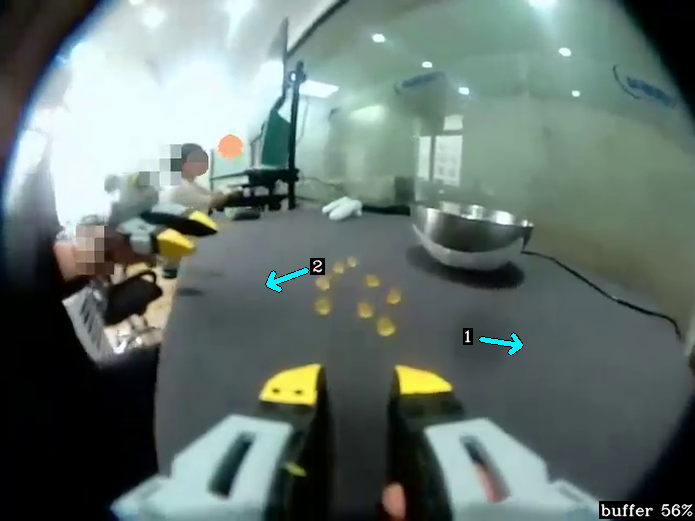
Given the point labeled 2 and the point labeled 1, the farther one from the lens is the point labeled 2.
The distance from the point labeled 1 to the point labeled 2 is 280 mm.
